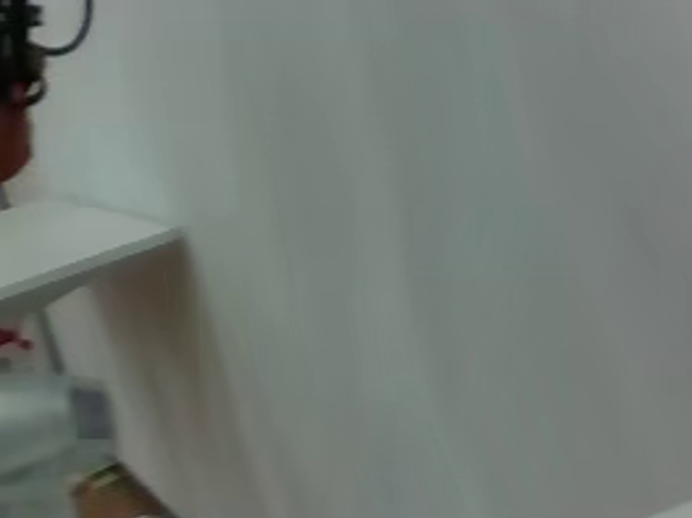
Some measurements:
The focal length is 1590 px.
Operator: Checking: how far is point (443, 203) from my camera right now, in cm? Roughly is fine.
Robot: ~134cm
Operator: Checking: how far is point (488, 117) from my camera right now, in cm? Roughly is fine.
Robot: ~121cm
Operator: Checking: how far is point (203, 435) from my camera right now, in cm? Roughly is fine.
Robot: ~246cm
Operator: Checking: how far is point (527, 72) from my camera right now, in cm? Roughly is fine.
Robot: ~113cm
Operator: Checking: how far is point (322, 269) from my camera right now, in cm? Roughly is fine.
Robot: ~168cm
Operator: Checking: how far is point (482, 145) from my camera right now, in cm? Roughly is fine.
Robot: ~124cm
